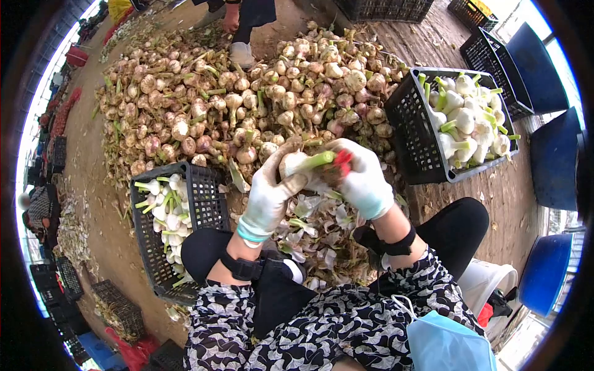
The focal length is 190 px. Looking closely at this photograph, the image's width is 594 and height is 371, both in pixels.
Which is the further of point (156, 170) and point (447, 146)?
point (156, 170)

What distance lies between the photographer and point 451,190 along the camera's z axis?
20.75 inches

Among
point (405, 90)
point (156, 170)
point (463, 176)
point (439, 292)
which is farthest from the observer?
point (156, 170)

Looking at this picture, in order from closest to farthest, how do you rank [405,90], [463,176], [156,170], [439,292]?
[439,292], [463,176], [405,90], [156,170]

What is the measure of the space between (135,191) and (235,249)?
1.763 ft

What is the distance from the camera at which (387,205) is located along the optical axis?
0.234m

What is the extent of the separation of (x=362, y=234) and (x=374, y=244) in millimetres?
28

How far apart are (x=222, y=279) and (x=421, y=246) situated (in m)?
0.318

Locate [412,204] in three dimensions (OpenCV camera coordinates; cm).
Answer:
(38.9, 9.1, 57.0)

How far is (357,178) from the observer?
23.2 cm

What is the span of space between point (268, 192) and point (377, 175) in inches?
5.76

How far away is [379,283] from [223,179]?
596mm

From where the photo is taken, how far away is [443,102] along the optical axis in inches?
14.47

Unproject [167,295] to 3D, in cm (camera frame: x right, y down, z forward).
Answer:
(-46.3, 41.0, 44.7)

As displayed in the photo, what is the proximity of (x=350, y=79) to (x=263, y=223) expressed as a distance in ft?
1.583

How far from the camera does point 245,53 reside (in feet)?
2.059

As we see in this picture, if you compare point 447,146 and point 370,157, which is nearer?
point 370,157

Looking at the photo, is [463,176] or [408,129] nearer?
[463,176]

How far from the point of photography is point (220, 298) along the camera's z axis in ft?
0.772

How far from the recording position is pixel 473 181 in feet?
1.664

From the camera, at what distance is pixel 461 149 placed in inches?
12.62

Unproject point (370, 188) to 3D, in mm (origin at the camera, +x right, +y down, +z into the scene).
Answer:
(89, 13, 231)

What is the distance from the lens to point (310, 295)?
374 mm
